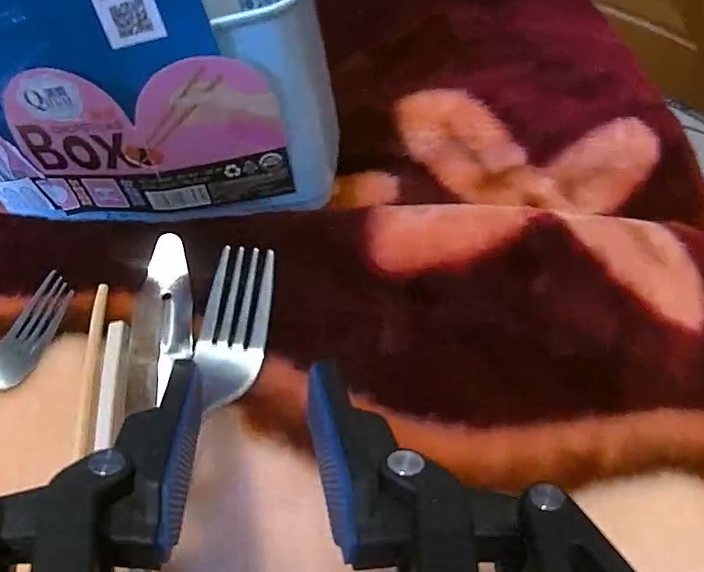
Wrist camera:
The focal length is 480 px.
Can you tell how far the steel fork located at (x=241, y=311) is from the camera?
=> Looks like 15.9 cm.
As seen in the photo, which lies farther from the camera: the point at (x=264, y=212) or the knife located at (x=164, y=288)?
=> The point at (x=264, y=212) lies farther out.
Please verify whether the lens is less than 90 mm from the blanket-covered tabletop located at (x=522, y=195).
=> nope
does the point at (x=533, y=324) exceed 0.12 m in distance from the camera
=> yep
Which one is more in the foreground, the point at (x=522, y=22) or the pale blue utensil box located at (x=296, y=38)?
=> The pale blue utensil box located at (x=296, y=38), it seems.
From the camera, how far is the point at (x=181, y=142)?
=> Roughly 15.8 cm.
